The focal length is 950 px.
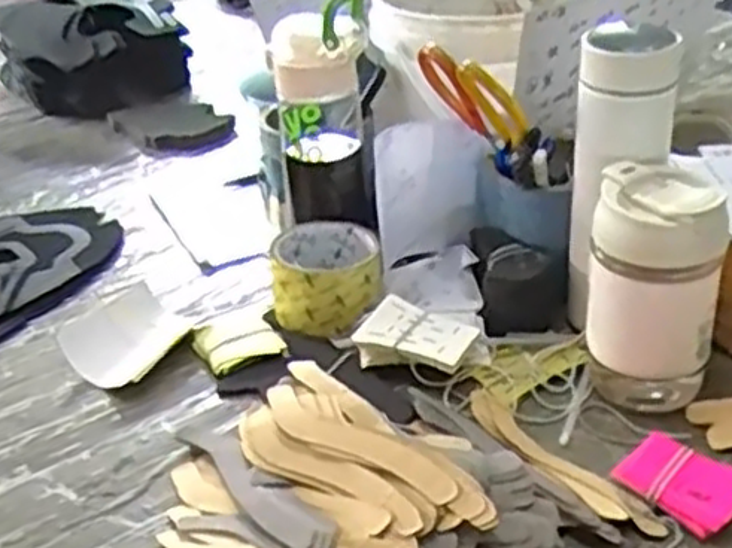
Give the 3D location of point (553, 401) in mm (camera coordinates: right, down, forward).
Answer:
(131, 89, 659)

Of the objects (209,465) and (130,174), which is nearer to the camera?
(209,465)

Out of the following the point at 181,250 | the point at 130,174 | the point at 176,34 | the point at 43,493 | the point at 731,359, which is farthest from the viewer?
the point at 176,34

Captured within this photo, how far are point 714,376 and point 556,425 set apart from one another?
12.5 centimetres

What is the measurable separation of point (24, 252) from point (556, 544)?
1.900 feet

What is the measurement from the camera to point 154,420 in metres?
0.674

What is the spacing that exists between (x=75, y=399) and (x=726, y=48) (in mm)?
908

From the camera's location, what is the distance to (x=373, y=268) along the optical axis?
732 millimetres

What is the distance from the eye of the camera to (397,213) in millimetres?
770

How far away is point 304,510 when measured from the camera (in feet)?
1.875

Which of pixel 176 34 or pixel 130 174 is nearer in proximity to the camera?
pixel 130 174

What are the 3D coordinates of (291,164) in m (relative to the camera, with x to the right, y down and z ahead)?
(-0.063, -0.092, 0.797)

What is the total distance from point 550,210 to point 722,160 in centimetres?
15.2

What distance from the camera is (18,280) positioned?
843 millimetres

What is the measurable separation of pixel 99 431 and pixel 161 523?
0.111 metres

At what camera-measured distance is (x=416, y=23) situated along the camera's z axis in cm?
79.3

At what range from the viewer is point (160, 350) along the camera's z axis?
749mm

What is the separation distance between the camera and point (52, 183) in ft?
3.408

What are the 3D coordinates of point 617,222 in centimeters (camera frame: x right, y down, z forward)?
(16.0, -3.3, 59.8)

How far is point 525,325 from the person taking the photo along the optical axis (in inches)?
28.14

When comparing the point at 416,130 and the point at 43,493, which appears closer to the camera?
the point at 43,493

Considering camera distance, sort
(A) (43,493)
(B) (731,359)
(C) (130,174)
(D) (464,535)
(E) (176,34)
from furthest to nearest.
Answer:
1. (E) (176,34)
2. (C) (130,174)
3. (B) (731,359)
4. (A) (43,493)
5. (D) (464,535)

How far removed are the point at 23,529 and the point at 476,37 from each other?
0.507 meters
